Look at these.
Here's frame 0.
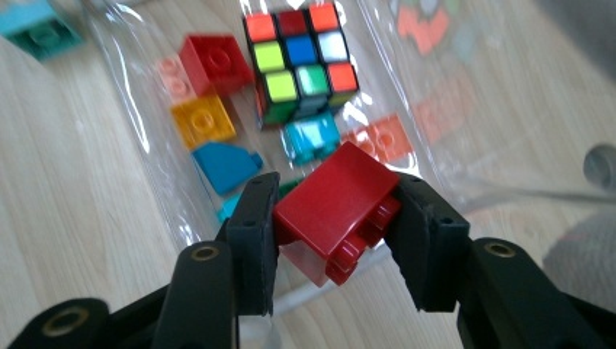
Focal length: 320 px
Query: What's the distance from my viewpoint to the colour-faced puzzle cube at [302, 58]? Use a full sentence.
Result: Measured from the camera, the colour-faced puzzle cube at [302, 58] is 0.178 m away.
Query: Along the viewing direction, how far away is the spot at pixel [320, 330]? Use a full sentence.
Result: By my estimate, the spot at pixel [320, 330] is 0.216 m from the camera.
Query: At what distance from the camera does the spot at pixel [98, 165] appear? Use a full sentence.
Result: The estimated depth of the spot at pixel [98, 165] from the camera is 0.207 m.
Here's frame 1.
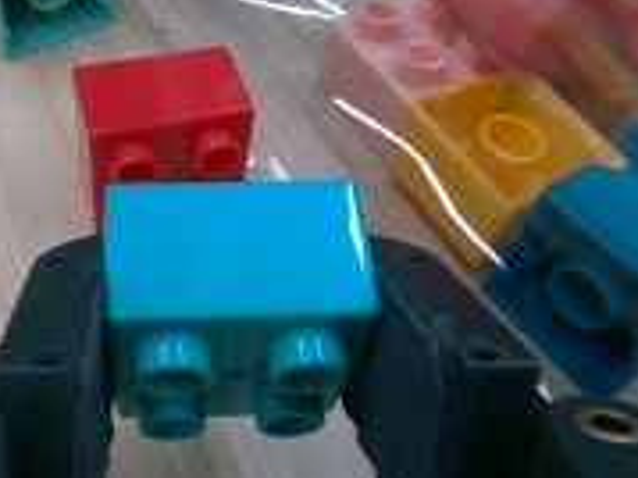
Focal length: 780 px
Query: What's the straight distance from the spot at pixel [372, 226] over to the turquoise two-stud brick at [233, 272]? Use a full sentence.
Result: Measured in 3D, the distance from the spot at pixel [372, 226] to the turquoise two-stud brick at [233, 272] is 0.094 m.
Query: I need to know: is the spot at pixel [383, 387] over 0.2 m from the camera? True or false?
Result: false
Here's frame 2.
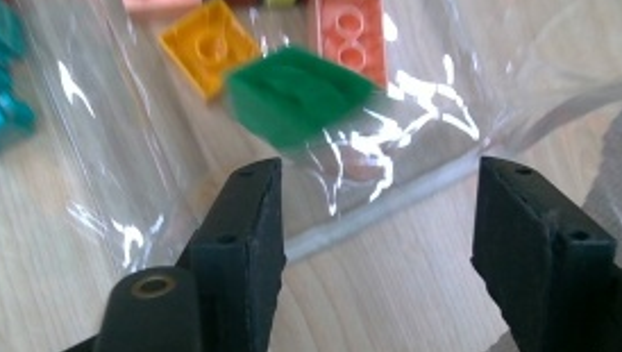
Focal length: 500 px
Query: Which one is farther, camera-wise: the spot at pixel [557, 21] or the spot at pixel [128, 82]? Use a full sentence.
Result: Of the spot at pixel [557, 21] and the spot at pixel [128, 82], the one farther from the camera is the spot at pixel [557, 21].
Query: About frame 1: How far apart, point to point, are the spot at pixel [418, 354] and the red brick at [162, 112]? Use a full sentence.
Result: As the crow flies, the spot at pixel [418, 354] to the red brick at [162, 112] is 0.079 m.
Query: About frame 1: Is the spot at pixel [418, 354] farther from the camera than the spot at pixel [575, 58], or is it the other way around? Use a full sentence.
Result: Given the spot at pixel [418, 354] and the spot at pixel [575, 58], the farther one from the lens is the spot at pixel [575, 58].
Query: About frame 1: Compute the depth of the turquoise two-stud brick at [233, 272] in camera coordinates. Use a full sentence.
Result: The turquoise two-stud brick at [233, 272] is at a depth of 0.081 m.
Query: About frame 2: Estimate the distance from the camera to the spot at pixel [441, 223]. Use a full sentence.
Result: The spot at pixel [441, 223] appears at a camera distance of 0.245 m.
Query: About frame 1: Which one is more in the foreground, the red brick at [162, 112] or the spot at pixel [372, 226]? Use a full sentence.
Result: Checking the red brick at [162, 112] against the spot at pixel [372, 226], the one with less depth is the red brick at [162, 112].
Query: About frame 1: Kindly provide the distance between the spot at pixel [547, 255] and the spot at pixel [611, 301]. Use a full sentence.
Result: Going straight from the spot at pixel [547, 255] to the spot at pixel [611, 301] covers 0.013 m.
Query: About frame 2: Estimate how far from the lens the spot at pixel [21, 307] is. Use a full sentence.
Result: The spot at pixel [21, 307] has a depth from the camera of 0.206 m.
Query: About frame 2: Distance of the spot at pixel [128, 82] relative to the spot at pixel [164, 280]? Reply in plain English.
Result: Straight-line distance, the spot at pixel [164, 280] to the spot at pixel [128, 82]: 0.170 m.
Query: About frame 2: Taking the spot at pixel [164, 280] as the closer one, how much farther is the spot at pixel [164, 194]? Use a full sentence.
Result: From the camera, the spot at pixel [164, 194] is more distant than the spot at pixel [164, 280] by 0.149 m.
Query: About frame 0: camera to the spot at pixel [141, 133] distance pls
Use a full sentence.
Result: The estimated depth of the spot at pixel [141, 133] from the camera is 0.214 m.
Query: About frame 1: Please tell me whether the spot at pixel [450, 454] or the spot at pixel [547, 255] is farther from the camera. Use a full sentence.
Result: Between the spot at pixel [547, 255] and the spot at pixel [450, 454], the one that lies farther from the camera is the spot at pixel [547, 255].
